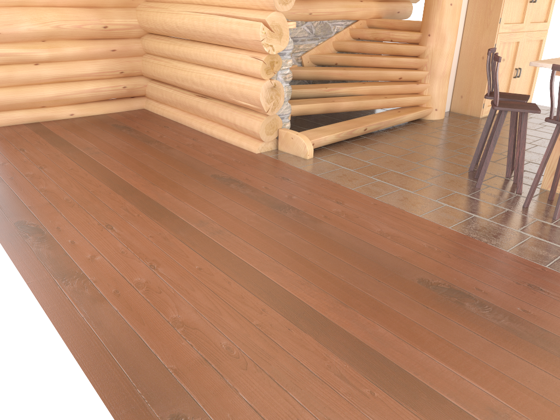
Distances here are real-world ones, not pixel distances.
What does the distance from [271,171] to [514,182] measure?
2.63 meters

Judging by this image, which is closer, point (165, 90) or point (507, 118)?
point (165, 90)

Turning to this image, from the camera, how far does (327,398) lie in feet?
7.84

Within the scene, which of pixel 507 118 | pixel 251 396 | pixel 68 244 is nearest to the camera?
pixel 251 396

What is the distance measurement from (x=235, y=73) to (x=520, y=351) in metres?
4.60

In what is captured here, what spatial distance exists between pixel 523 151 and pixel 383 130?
253cm

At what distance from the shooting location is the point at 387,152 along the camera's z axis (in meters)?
6.13

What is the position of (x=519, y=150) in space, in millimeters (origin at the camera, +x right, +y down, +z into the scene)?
(2395, -594, 4854)

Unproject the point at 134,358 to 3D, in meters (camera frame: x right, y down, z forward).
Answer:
(-0.78, 0.80, 2.62)

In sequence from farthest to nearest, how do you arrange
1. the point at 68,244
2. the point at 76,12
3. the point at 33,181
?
the point at 76,12, the point at 33,181, the point at 68,244

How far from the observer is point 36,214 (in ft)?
13.9

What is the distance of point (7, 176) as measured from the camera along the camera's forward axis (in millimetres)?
5047

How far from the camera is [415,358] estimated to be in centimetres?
267

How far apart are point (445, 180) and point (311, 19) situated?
143 inches

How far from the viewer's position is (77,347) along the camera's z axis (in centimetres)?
269

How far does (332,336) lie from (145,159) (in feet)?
11.9

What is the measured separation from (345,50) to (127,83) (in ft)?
11.7

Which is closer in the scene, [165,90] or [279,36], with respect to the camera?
[279,36]

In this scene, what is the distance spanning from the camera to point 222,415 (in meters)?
2.28

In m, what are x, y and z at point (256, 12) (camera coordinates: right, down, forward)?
(-0.27, -2.26, 5.54)

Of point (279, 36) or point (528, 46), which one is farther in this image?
point (528, 46)

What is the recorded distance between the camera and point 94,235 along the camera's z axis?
3.90m

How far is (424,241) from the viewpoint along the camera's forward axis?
155 inches
